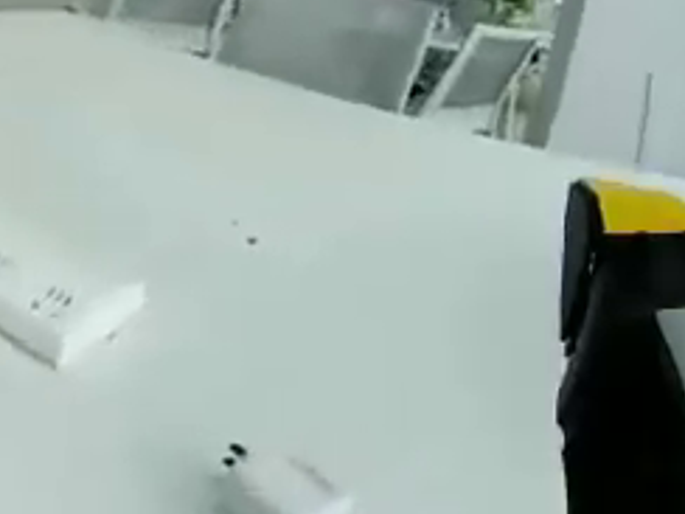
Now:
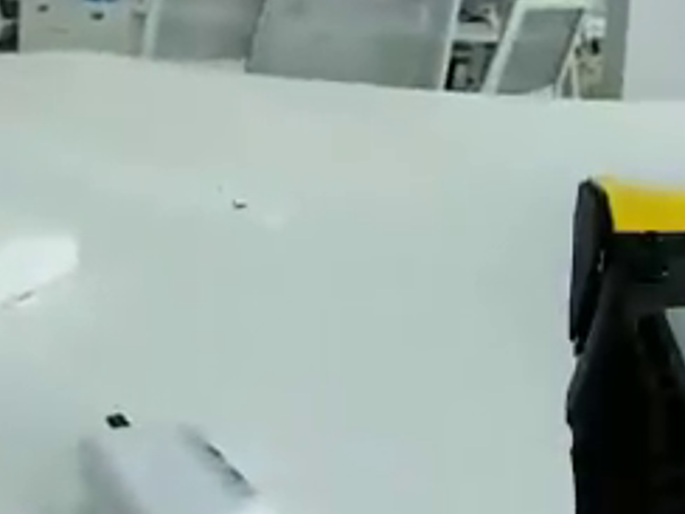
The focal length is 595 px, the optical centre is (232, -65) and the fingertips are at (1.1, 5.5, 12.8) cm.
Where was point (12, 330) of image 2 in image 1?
[110, 364]
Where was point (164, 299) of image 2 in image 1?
[215, 334]
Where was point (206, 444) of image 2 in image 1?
[306, 467]
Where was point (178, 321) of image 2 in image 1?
[231, 355]
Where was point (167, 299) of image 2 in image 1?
[218, 334]
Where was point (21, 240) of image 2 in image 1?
[112, 295]
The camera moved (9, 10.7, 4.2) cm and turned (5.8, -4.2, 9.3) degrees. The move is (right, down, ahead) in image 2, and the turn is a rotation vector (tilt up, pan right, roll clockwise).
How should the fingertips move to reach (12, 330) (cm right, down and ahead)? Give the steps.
Match in image 1: (110, 364)
Lens distortion: too large to triangulate
Depth by eye ≈ 20.7 cm
Right of the camera ≈ -9.7 cm
Down from the camera ≈ 17.5 cm
Offset = (right, down, depth) - fingertips = (-9.7, 17.5, 20.7) - (1.1, 5.5, 12.8) = (-10.8, 12.0, 7.9) cm
Between the fingers? no
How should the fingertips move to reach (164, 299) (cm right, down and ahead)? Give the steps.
Match in image 1: (215, 334)
Lens distortion: too large to triangulate
Depth by eye ≈ 25.5 cm
Right of the camera ≈ -3.4 cm
Down from the camera ≈ 18.1 cm
Offset = (right, down, depth) - fingertips = (-3.4, 18.1, 25.5) - (1.1, 5.5, 12.8) = (-4.5, 12.6, 12.7) cm
Between the fingers? no
